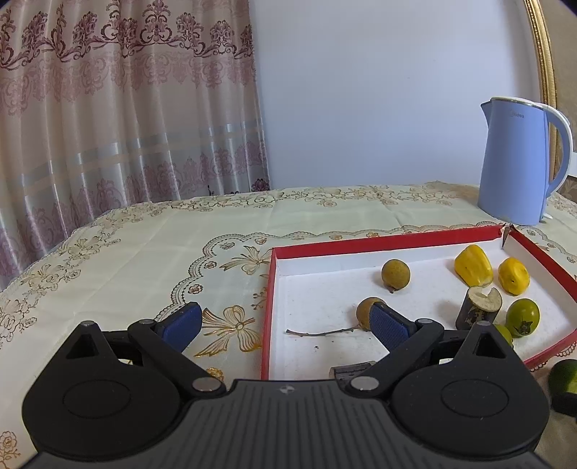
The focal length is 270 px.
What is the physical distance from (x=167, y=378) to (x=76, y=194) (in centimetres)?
85.8

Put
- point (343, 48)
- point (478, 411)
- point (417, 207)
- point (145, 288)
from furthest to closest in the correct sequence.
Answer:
point (343, 48) > point (417, 207) > point (145, 288) > point (478, 411)

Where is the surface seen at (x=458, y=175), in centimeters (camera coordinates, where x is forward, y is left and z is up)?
(96.6, -73.5, 27.4)

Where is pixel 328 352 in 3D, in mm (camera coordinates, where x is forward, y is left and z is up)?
(191, -32, -85)

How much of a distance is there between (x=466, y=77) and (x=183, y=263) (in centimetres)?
112.1

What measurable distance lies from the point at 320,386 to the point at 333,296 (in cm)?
19.6

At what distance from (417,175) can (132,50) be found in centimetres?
122.9

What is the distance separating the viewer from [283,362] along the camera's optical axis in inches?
7.33

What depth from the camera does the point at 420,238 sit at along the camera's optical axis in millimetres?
279

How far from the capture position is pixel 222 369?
0.184 meters

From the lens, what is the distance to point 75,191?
630mm

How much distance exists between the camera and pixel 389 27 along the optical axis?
0.774 m

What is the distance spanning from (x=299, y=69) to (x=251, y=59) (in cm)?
25.1

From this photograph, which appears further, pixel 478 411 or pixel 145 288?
pixel 145 288

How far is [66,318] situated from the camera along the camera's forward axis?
23.1 cm

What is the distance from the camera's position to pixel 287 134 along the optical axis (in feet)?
3.919

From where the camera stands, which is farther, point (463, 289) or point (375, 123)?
point (375, 123)

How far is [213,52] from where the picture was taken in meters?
0.926

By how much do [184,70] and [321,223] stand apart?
0.819 meters

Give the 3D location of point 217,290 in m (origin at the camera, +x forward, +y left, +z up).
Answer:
(0.278, 0.074, -0.054)

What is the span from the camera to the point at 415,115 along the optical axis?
920 mm

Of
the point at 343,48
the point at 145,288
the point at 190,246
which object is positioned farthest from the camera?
the point at 343,48
